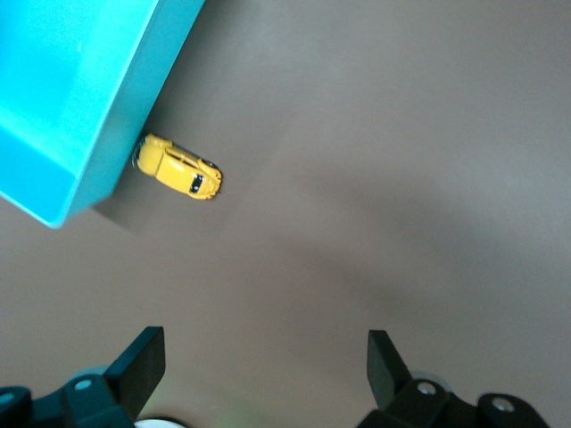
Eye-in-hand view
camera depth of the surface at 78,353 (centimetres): 55.9
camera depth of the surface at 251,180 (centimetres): 43.6
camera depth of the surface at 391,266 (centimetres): 44.3
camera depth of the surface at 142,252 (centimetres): 48.8
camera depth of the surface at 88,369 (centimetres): 56.7
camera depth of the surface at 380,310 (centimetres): 46.4
